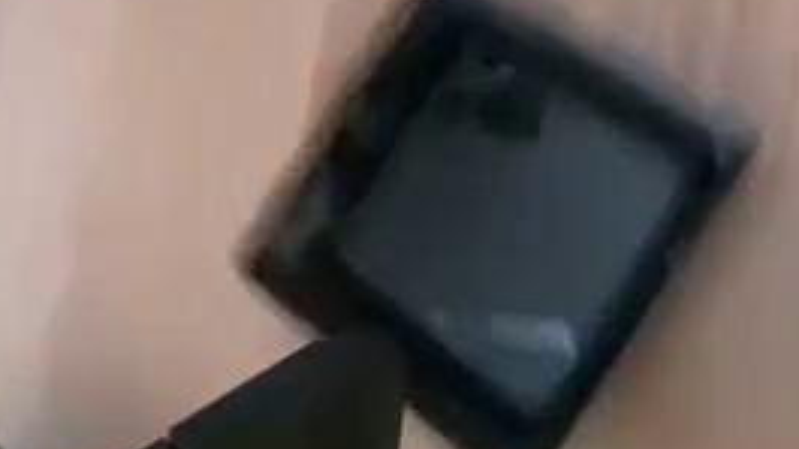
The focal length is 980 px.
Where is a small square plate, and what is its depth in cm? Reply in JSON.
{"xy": [492, 215], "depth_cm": 15.2}
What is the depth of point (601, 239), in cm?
14.9
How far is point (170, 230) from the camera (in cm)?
18.0
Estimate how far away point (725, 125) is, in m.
0.15
